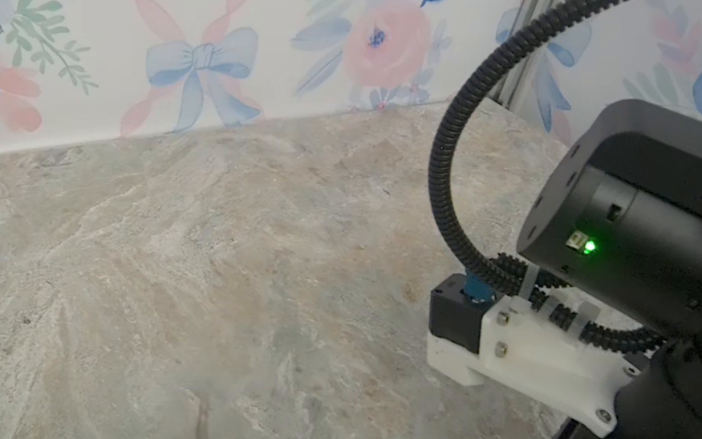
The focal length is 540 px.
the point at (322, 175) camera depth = 60.3 centimetres
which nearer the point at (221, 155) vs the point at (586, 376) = The point at (586, 376)
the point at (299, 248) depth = 49.9 centimetres
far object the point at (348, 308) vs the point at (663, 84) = The point at (663, 84)
